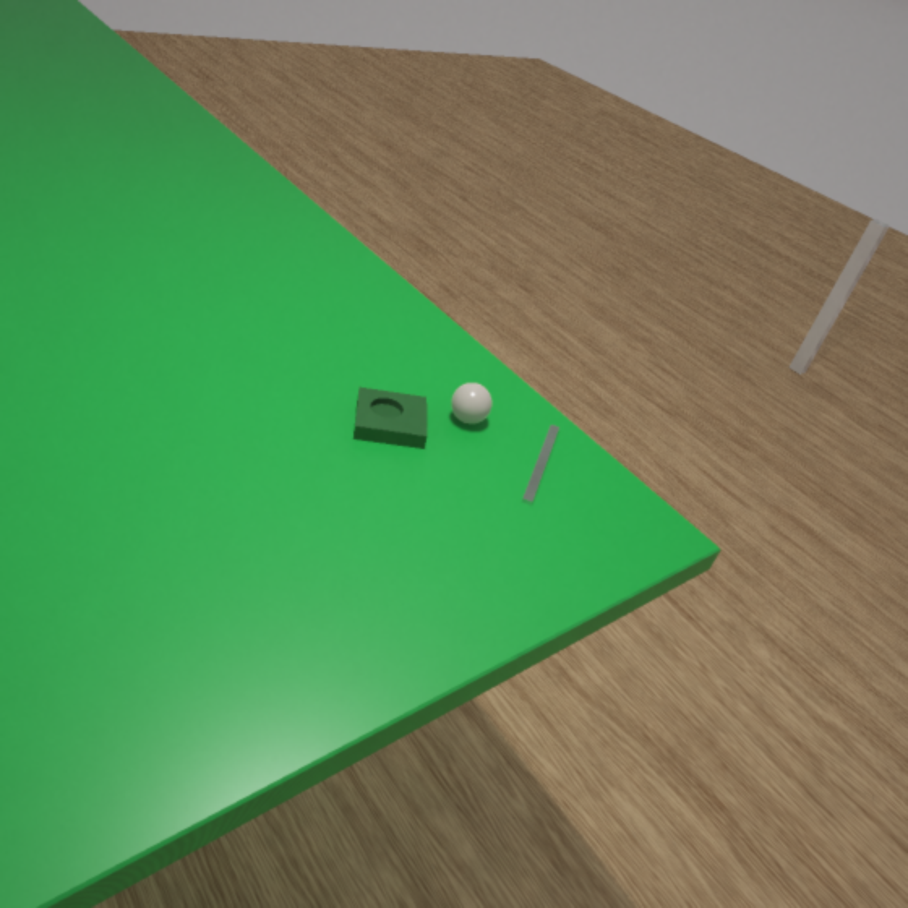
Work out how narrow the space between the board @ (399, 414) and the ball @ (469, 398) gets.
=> 24mm
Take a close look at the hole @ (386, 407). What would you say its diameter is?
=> 32mm
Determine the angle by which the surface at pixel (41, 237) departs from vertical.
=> 90°
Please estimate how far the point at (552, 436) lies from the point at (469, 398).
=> 95mm
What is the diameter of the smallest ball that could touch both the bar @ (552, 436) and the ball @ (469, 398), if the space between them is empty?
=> 61mm
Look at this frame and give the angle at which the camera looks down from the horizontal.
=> 37°
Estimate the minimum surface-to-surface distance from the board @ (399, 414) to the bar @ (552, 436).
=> 101mm
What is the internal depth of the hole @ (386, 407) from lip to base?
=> 7mm
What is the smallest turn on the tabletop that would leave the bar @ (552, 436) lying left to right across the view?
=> 72°
